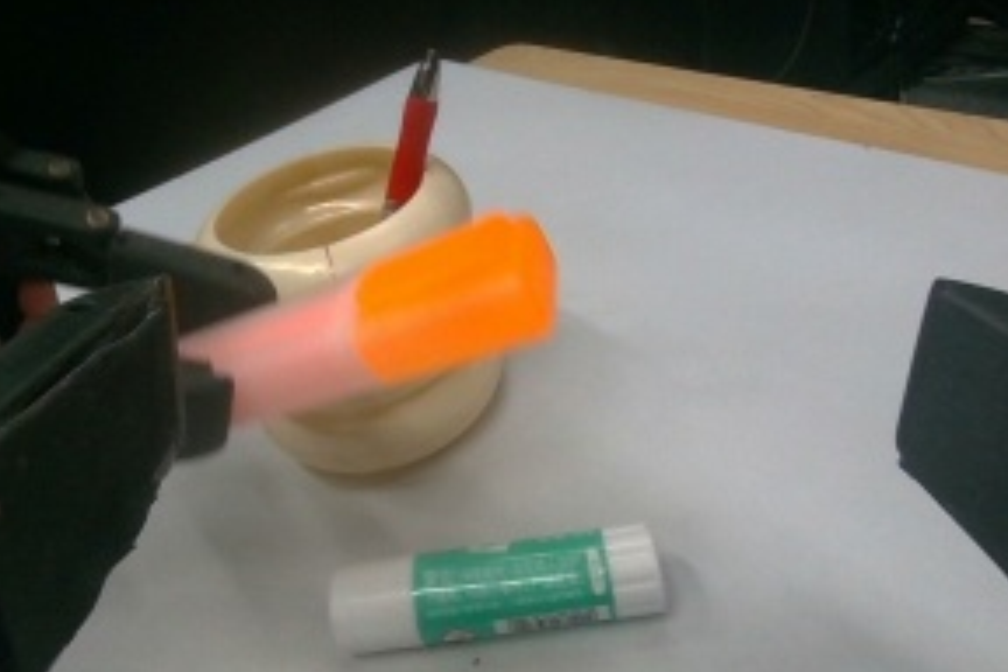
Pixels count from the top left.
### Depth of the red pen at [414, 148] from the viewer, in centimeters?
27.5 centimeters or so.

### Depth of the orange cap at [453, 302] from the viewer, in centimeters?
13.8 centimeters or so.

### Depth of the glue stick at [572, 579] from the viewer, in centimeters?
21.3 centimeters or so.

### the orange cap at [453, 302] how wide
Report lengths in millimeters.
Somewhere near 24 millimeters.

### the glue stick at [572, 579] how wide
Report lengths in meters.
Roughly 0.024 meters.

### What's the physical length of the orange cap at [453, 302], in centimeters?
Best guess, 4.0 centimeters.

